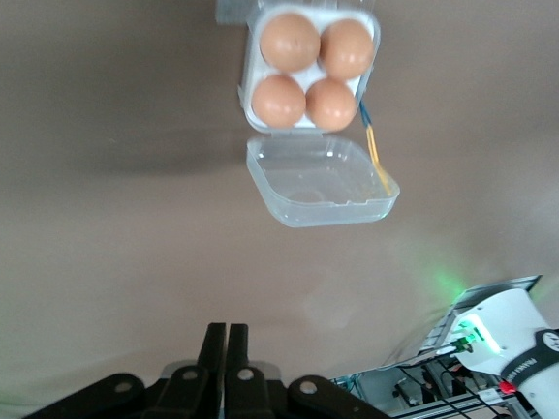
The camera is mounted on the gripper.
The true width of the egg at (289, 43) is 0.043 m.
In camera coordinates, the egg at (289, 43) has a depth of 0.264 m.
